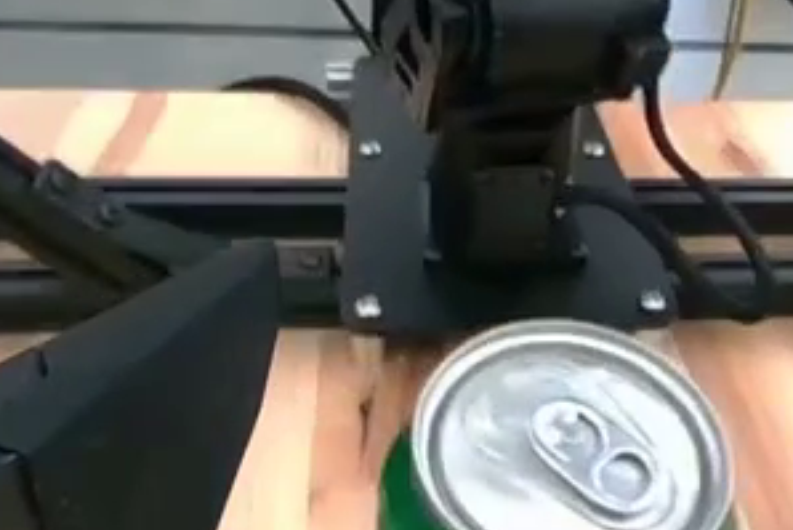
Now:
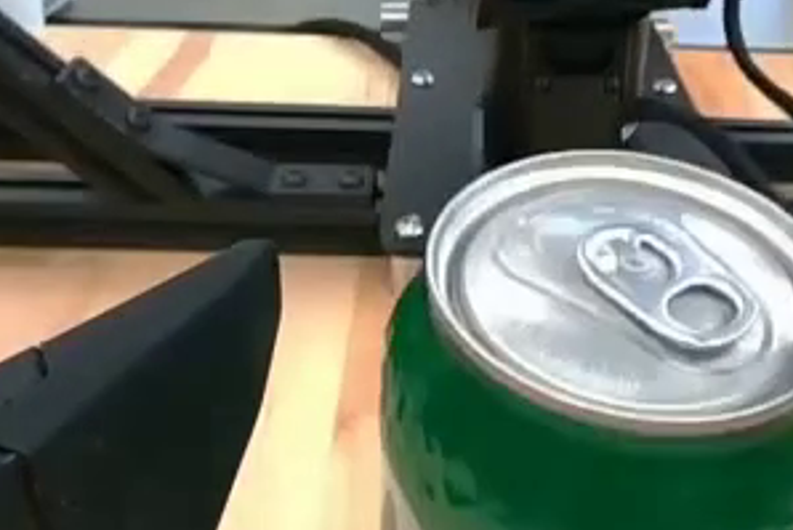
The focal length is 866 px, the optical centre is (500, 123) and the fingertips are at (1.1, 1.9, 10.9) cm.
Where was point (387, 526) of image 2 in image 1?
out of view
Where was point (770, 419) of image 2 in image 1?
out of view
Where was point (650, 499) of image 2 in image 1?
out of view
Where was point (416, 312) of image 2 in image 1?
[400, 473]
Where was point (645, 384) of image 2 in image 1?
out of view
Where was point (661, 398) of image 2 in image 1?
out of view
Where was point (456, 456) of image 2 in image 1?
out of view
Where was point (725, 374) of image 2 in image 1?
out of view
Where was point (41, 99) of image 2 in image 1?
[16, 204]
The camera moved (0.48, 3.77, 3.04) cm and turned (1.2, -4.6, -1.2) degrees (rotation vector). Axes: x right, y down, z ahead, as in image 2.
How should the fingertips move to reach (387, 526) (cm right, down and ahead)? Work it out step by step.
Match in image 1: out of view, so can't triangulate
Depth ≈ 12.2 cm
Right of the camera = (x - centre x) * depth / focal length = (387 - 500) * 12.2 / 866 = -1.6 cm
Down from the camera = (y - centre y) * depth / focal length = (526 - 123) * 12.2 / 866 = 5.7 cm
From the fingertips = (right, down, depth) - fingertips = (-1.6, 5.7, 12.2) - (1.1, 1.9, 10.9) = (-2.7, 3.8, 1.3) cm
Between the fingers? no
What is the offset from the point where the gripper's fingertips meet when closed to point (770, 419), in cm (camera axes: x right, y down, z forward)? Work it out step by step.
Match in image 1: out of view, so can't triangulate
Depth ≈ 9.6 cm
Right of the camera = (x - centre x) * depth / focal length = (770 - 500) * 9.6 / 866 = 3.0 cm
Down from the camera = (y - centre y) * depth / focal length = (419 - 123) * 9.6 / 866 = 3.3 cm
From the fingertips = (right, down, depth) - fingertips = (3.0, 3.3, 9.6) - (1.1, 1.9, 10.9) = (1.9, 1.4, -1.3) cm
Between the fingers? yes
